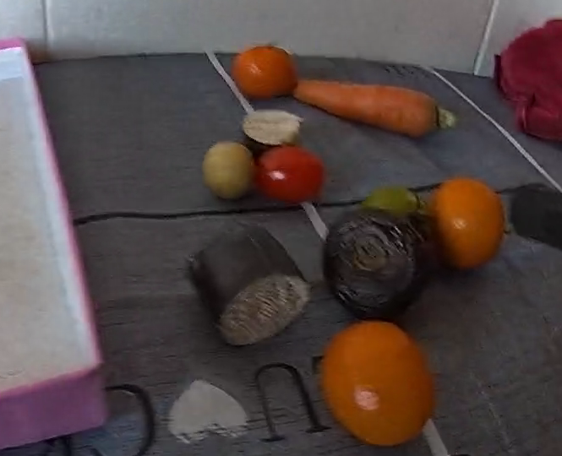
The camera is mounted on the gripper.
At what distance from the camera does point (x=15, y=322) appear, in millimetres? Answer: ~165 mm
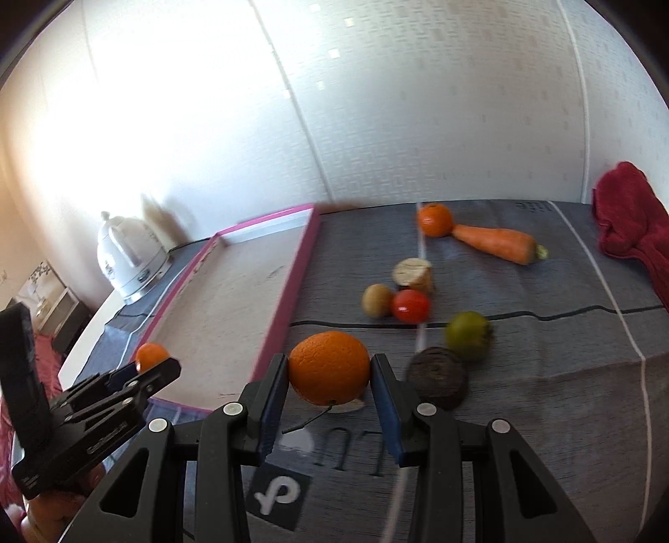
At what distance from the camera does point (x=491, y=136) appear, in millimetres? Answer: ~223 mm
